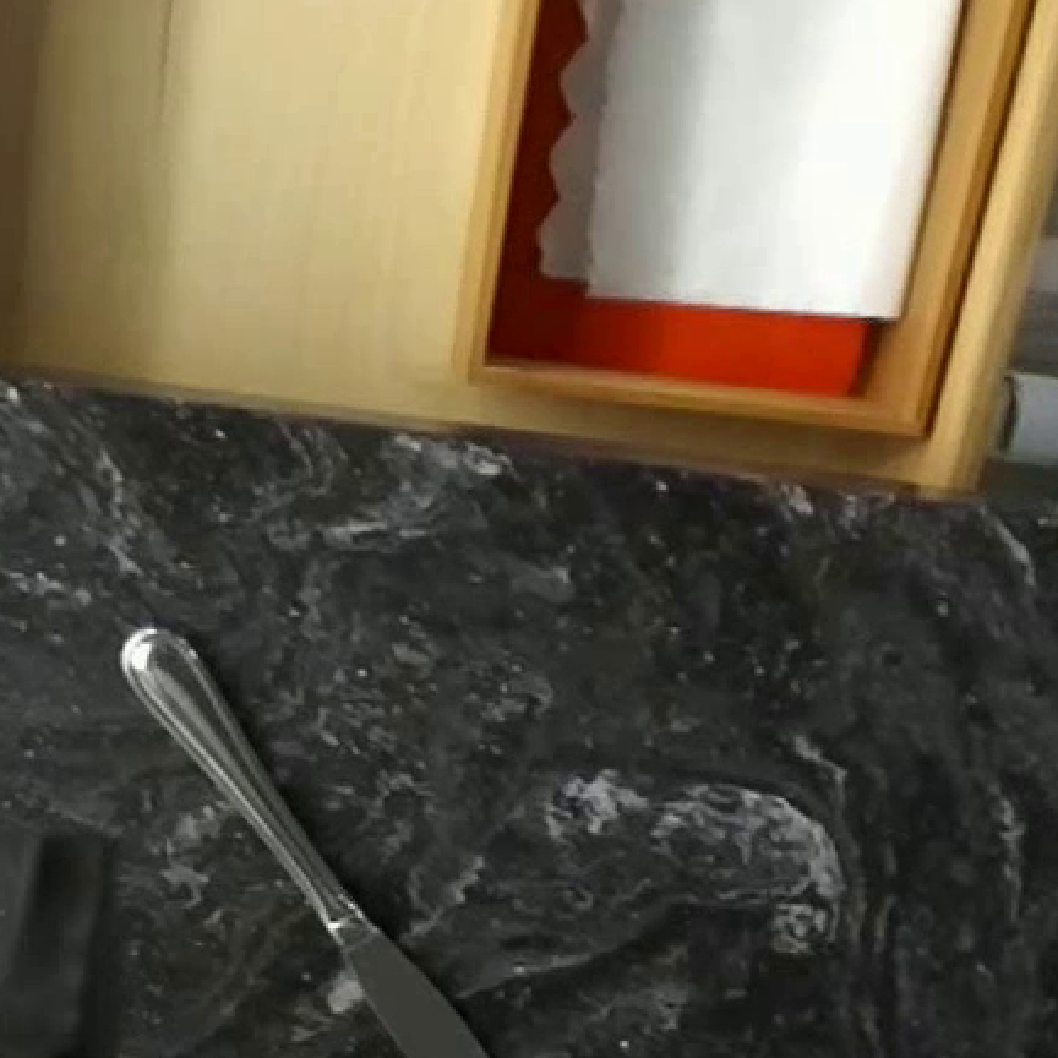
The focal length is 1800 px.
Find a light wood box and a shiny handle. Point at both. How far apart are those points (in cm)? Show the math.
Light wood box: pixel (177, 37), depth ≈ 61.7 cm
Shiny handle: pixel (167, 674), depth ≈ 52.1 cm
Gap across the image ≈ 22.2 cm
Depth gap = 61.7 - 52.1 = 9.6 cm
Straight-line distance = √(gap across the image² + depth gap²) = √(22.2² + 9.6²) = 24.2 cm
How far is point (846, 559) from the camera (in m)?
0.51
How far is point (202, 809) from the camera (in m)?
0.54
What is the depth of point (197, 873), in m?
0.54
